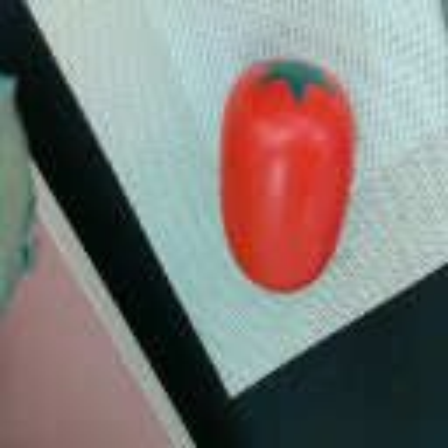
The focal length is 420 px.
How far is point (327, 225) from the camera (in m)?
0.141
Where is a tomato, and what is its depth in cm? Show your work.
Pixel: (288, 173)
Edge pixels: (222, 176), (351, 176)
Span in pixels = 351 - 222 = 129 px
True span ≈ 4.2 cm
Depth = focal length * true span / span in pixels = 420 * 4.2 / 129 = 13.7 cm
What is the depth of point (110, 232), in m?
0.188
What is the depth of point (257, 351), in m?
0.206
